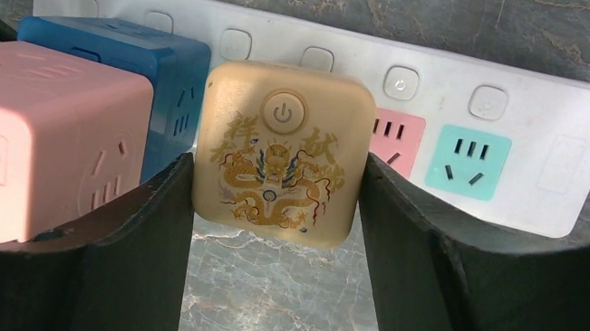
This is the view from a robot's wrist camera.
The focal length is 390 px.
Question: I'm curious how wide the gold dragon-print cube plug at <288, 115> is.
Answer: Roughly 5.6 centimetres.

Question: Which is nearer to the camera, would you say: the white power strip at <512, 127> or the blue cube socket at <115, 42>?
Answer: The blue cube socket.

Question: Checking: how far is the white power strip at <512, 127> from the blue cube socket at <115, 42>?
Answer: Roughly 18.0 centimetres.

